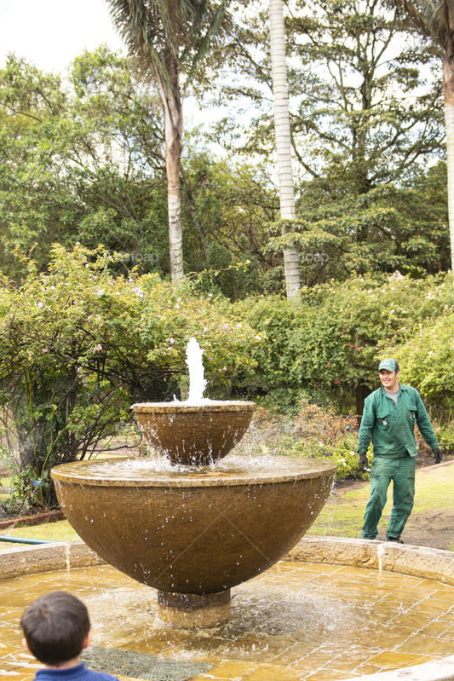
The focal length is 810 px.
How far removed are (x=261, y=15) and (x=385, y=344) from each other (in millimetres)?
13716

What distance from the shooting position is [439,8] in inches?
758

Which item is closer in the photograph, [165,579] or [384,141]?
[165,579]

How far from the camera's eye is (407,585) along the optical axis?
6.13 m

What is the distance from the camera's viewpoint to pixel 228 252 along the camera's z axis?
26.7 metres

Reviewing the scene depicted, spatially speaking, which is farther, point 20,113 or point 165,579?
point 20,113

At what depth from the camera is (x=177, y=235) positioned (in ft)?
69.8

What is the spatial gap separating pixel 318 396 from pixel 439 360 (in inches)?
152

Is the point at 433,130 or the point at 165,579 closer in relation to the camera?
the point at 165,579

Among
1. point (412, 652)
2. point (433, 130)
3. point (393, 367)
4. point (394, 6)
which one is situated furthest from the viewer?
point (433, 130)

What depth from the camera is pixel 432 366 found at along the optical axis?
595 inches

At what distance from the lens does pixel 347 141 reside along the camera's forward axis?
25.9 m

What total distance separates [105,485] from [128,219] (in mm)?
20960

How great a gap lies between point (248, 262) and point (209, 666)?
818 inches

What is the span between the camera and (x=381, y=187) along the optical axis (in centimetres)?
2294

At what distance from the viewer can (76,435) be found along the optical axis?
10673mm

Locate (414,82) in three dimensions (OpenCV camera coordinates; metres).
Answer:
(5.86, -8.05, 25.55)

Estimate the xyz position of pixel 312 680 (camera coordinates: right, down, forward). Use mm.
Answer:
(445, 1778, 4148)

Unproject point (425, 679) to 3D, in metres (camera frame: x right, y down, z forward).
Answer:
(0.91, 1.55, 3.62)

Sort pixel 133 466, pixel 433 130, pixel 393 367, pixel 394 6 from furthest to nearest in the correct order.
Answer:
1. pixel 433 130
2. pixel 394 6
3. pixel 393 367
4. pixel 133 466

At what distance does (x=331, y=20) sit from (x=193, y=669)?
24539 mm

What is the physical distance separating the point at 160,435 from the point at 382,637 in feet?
6.07

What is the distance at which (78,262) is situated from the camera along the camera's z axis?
1063cm
